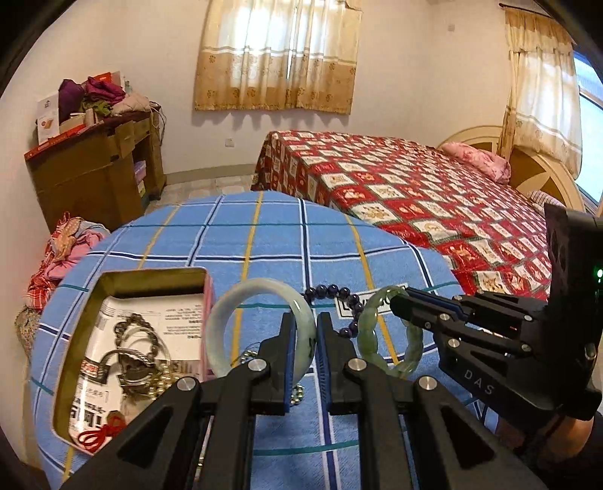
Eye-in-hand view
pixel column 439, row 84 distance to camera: 1686 mm.
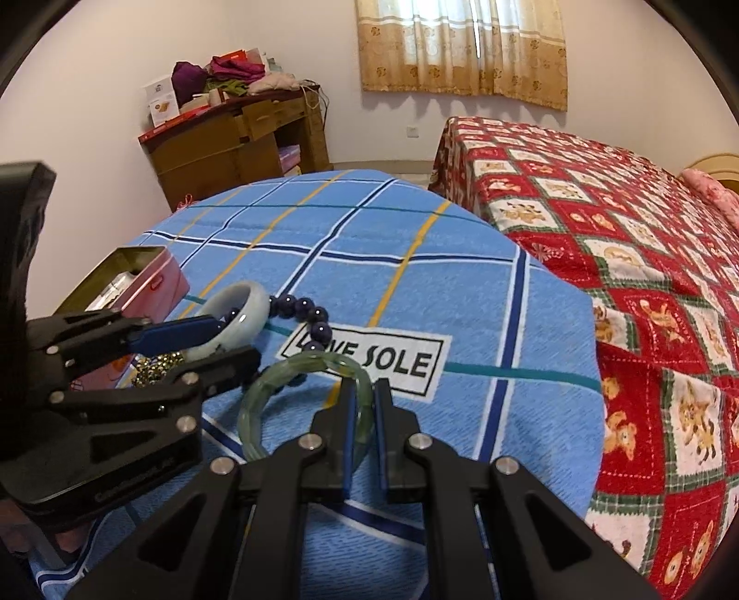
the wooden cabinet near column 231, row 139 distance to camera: 926 mm.
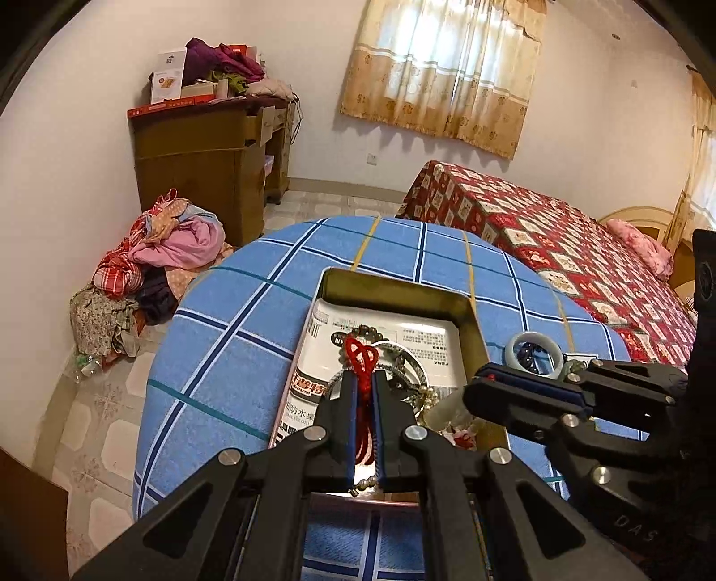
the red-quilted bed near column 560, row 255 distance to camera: 564 mm.
